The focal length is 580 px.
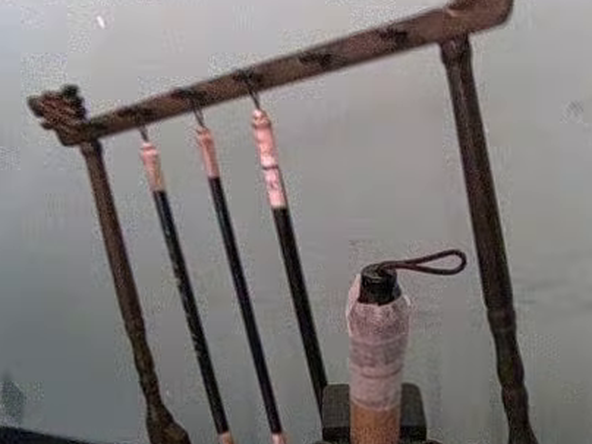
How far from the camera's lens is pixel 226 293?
0.531 m

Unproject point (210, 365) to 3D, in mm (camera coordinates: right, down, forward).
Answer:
(-52, 88, 359)

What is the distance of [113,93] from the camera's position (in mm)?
546

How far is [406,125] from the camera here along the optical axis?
15.10 inches

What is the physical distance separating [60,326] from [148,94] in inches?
13.43

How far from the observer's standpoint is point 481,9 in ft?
0.758

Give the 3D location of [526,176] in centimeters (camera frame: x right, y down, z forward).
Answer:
(14.3, -2.8, 34.5)

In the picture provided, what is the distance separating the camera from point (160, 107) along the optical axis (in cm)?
33.7

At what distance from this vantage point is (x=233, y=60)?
17.87 inches

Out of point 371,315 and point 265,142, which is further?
point 265,142

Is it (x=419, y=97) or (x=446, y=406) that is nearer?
(x=419, y=97)

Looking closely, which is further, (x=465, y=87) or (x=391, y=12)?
(x=391, y=12)

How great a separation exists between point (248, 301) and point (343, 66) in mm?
141

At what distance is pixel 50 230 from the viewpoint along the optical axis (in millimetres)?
671

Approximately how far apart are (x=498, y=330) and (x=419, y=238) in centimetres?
14.8

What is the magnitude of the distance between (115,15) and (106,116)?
0.663ft

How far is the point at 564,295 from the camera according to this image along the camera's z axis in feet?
1.149

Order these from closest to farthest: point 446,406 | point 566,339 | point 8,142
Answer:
point 566,339, point 446,406, point 8,142

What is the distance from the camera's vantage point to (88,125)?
1.222 ft

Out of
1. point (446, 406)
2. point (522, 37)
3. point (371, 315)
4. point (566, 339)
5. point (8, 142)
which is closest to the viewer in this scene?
point (371, 315)

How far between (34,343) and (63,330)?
0.079 m

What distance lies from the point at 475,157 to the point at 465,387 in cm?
22.5

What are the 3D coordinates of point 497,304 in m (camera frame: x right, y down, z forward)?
(0.092, 0.037, 0.256)
